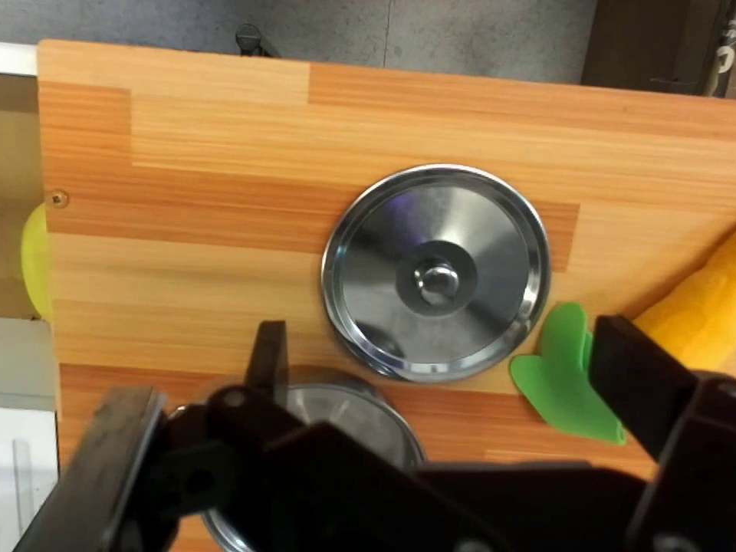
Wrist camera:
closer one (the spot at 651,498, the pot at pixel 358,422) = spot at 651,498
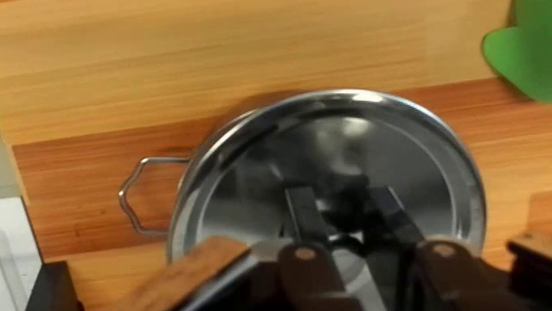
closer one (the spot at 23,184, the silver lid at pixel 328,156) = silver lid at pixel 328,156
